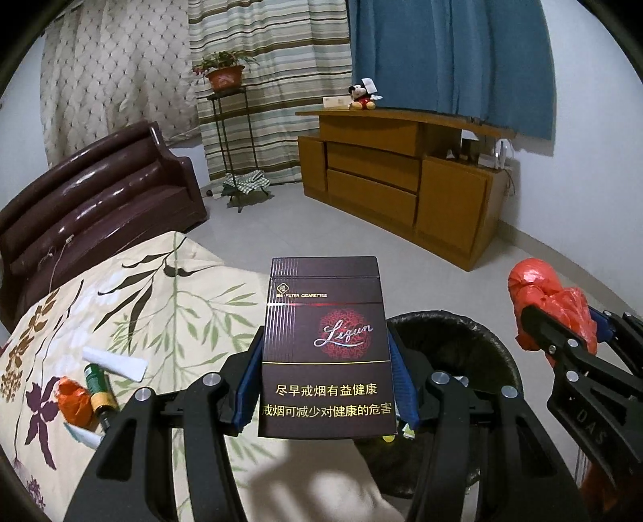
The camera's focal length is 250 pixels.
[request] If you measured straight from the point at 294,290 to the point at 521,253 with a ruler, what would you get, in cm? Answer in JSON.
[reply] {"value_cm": 160.9}
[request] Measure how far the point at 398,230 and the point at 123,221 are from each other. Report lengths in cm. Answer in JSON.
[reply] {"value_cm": 173.9}
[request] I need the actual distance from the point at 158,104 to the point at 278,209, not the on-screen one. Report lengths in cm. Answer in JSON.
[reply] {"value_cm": 156.5}
